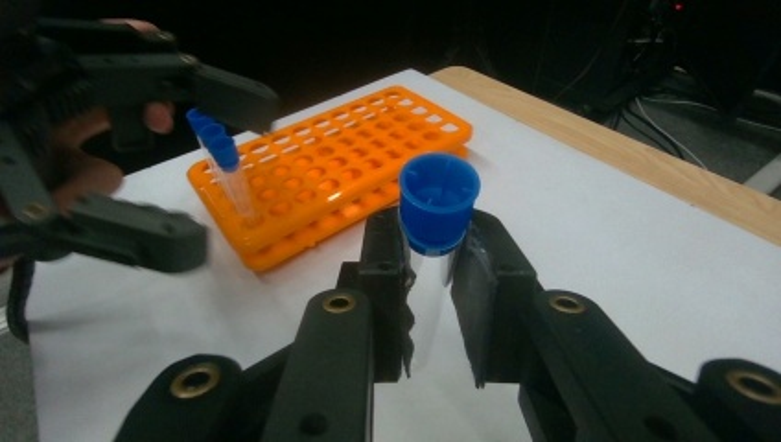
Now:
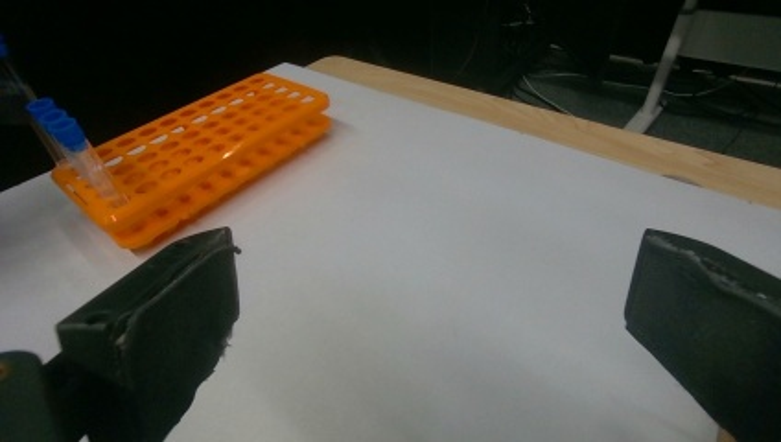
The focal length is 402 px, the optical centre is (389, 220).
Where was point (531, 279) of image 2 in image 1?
hidden
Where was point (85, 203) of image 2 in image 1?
[219, 215]
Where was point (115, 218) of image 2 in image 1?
[249, 241]
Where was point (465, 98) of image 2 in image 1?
[612, 142]
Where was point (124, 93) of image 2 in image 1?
[237, 68]
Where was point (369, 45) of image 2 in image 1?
[476, 44]
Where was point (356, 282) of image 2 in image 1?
hidden
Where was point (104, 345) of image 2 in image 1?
on the gripper
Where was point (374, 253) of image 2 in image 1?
hidden
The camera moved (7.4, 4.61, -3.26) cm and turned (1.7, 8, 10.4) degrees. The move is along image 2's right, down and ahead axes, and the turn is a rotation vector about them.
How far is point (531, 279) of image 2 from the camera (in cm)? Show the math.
In image 1: hidden, so can't triangulate
Estimated depth ≈ 28.7 cm
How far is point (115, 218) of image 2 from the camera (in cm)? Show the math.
In image 1: (249, 241)
Lens distortion: small
Corrected for the turn = (249, 241) rotated by (-1.7, -8, -10.4) degrees = (190, 286)
Disparity in x = 190 − 115 = 75 px
Pixels from centre = 190 − 389 = -199 px
Depth = (focal length × move right − pixels from centre × move ahead) / disparity = (402 × 7.4 − (-199) × (-3.26)) / 75 = (2974.8 − 648.74) / 75 = 2326.06 / 75 = 31.0 cm
